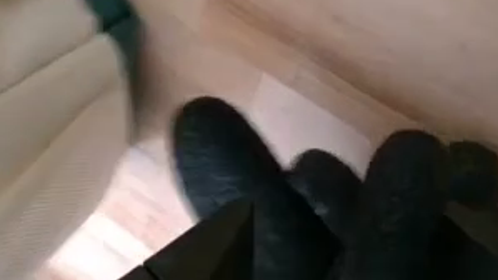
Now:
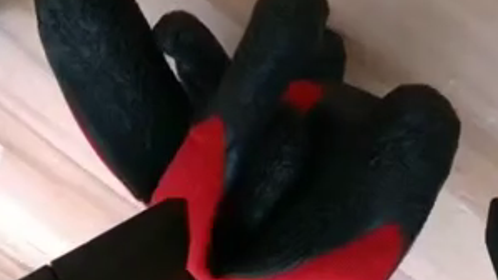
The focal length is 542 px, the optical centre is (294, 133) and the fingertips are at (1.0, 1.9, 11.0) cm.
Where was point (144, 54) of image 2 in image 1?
[283, 201]
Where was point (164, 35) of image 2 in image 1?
[298, 182]
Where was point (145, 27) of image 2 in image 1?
[278, 173]
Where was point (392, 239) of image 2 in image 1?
out of view
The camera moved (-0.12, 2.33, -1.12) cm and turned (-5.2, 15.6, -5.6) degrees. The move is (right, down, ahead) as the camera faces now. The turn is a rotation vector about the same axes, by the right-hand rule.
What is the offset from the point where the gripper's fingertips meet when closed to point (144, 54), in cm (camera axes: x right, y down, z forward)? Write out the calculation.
Same point in image 1: (283, 201)
Lens distortion: small
Corrected for the turn = (283, 201) rotated by (5.2, -15.6, 5.6) degrees = (127, 144)
Shift in y = 144 - 54 = 90 px
Pixels from centre = 144 - 133 = 11 px
Depth = (focal length · move down - pixels from centre · move ahead) / shift = (542 · 2.33 - 11 · (-1.12)) / 90 = (1262.86 - (-12.32)) / 90 = 1275.18 / 90 = 14.2 cm
Right of the camera = (x - centre x) · depth / focal length = (144 - 294) · 14.2 / 542 = -3.9 cm
Down from the camera = (y - centre y) · depth / focal length = (54 - 133) · 14.2 / 542 = -2.1 cm
From the fingertips = (right, down, depth) - fingertips = (-3.9, -2.1, 14.2) - (1.0, 1.9, 11.0) = (-4.9, -4.0, 3.2) cm
Between the fingers? no
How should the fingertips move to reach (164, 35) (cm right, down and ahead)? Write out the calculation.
Same point in image 1: (298, 182)
Lens distortion: small
Corrected for the turn = (298, 182) rotated by (5.2, -15.6, 5.6) degrees = (145, 126)
Shift in y = 126 - 35 = 91 px
Pixels from centre = 126 - 133 = -7 px
Depth = (focal length · move down - pixels from centre · move ahead) / shift = (542 · 2.33 - (-7) · (-1.12)) / 91 = (1262.86 - 7.84) / 91 = 1255.02 / 91 = 13.8 cm
Right of the camera = (x - centre x) · depth / focal length = (164 - 294) · 13.8 / 542 = -3.3 cm
Down from the camera = (y - centre y) · depth / focal length = (35 - 133) · 13.8 / 542 = -2.5 cm
From the fingertips = (right, down, depth) - fingertips = (-3.3, -2.5, 13.8) - (1.0, 1.9, 11.0) = (-4.3, -4.4, 2.8) cm
Between the fingers? no
